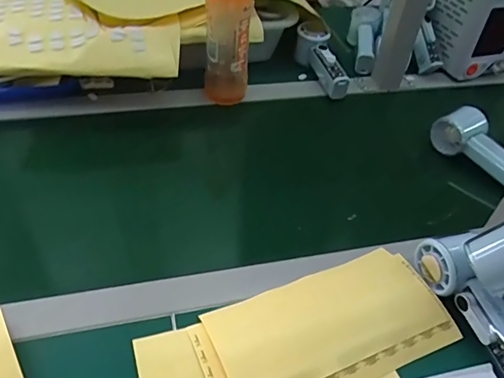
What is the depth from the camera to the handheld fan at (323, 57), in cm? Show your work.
Opposite edges: (303, 22), (336, 99)
True size across the line of sight ≈ 13.9 cm
Apparent size = sqrt((336 - 303)^2 + (99 - 22)^2) = 84 px
Focal length ≈ 450 px
Distance from the camera = focal length * true size / apparent size = 450 * 13.9 / 84 = 74.5 cm
